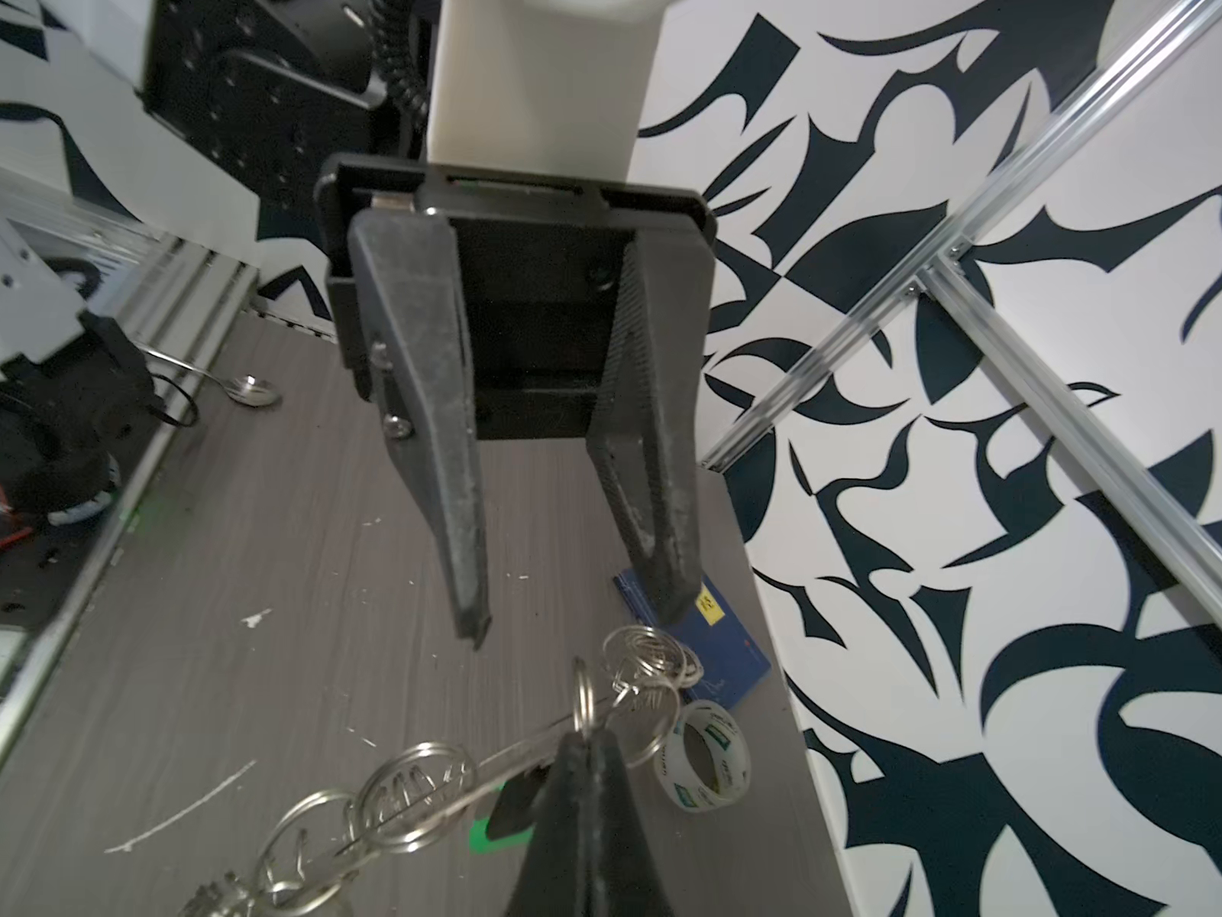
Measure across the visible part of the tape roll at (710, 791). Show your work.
True size ≈ 9.9 cm
Edge pixels: (660, 782), (742, 735)
Size in the image = √((742 - 660)² + (782 - 735)²) = 95 px
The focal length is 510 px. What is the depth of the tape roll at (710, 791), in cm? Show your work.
Depth = focal length · true size / size in the image = 510 · 9.9 / 95 = 53.1 cm
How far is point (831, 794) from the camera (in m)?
0.619
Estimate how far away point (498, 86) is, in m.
0.109
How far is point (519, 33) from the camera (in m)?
0.099
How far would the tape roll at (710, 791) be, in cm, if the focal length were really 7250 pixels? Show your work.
Depth = focal length · true size / size in the image = 7250 · 9.9 / 95 = 755.5 cm
